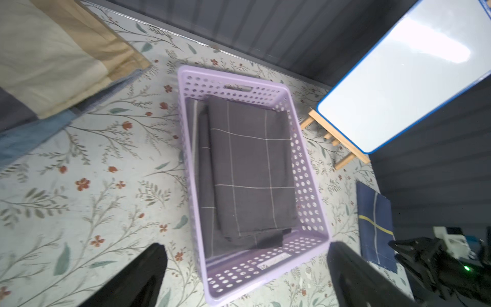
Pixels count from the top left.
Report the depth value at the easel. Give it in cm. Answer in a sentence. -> The easel sits about 43.8 centimetres away.
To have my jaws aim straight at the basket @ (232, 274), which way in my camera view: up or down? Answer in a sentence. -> Shift down, then it points at the basket.
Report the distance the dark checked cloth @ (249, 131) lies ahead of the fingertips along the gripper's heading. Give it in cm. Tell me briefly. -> Approximately 27.4 centimetres.
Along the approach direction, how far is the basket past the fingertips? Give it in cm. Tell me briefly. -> About 10.0 centimetres.
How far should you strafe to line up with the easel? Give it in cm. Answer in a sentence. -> It comes to 17.9 centimetres to the right.
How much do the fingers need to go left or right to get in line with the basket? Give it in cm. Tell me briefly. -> Maybe 1.9 centimetres to the left.
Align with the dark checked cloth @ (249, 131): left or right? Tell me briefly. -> Right, that's it.
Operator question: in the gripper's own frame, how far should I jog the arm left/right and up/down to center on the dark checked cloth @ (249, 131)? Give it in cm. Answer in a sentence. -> The gripper should go 1.1 centimetres to the right and 3.6 centimetres down.
